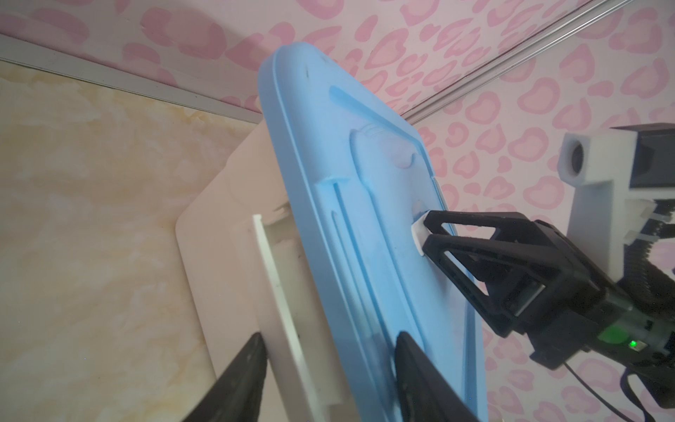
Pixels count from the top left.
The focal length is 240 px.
Would the surface at (563, 262) be more than 23 cm from the camera in this shot? (Y/N) N
At what distance from the camera does the surface at (212, 310) appear? Around 17.8 cm
Determine whether the surface at (63, 115) is positioned at a distance of less than 10 cm from the camera. (Y/N) N
How far does the surface at (141, 365) sit from the surface at (271, 35)? Around 31.5 cm
Checking: how far is the surface at (313, 113) from my camera right now? Around 9.8 cm
What's the distance to the surface at (291, 361) from the camera position? Around 8.8 cm
The surface at (271, 35) — depth? Around 27.0 cm
